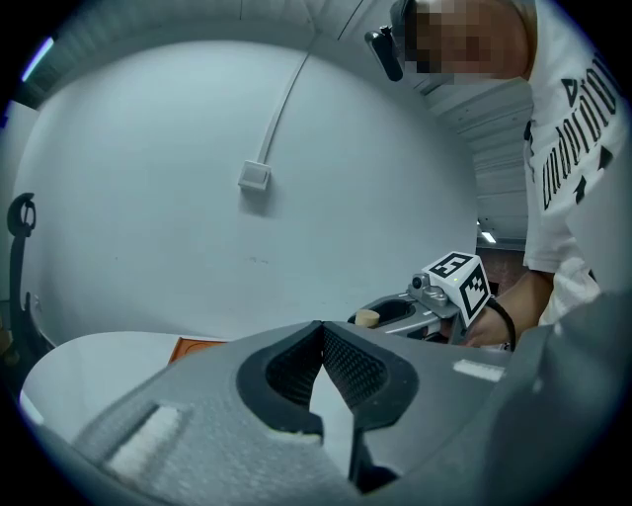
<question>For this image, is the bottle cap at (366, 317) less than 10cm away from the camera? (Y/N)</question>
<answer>N</answer>
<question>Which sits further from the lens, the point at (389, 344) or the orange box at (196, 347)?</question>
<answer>the orange box at (196, 347)</answer>
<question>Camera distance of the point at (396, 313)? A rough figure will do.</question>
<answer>20cm</answer>
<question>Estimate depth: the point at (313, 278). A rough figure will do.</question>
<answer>56cm</answer>
